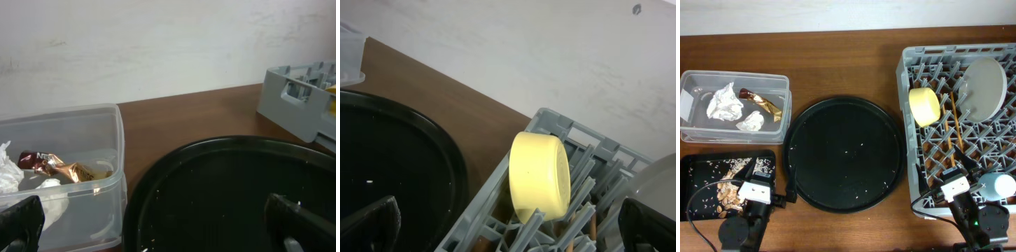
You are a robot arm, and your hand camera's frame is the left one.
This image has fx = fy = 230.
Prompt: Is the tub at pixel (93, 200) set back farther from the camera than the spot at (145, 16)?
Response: nope

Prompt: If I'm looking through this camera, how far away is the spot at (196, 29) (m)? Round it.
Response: The spot at (196, 29) sits about 0.60m away.

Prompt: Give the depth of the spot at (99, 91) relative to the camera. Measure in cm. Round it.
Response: Somewhere near 60cm.

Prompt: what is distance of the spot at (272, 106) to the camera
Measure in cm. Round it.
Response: I'd estimate 52cm.

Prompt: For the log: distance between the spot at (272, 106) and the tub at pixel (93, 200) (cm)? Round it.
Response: Around 45cm, point to point.

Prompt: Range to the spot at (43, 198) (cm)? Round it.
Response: About 20cm from the camera.

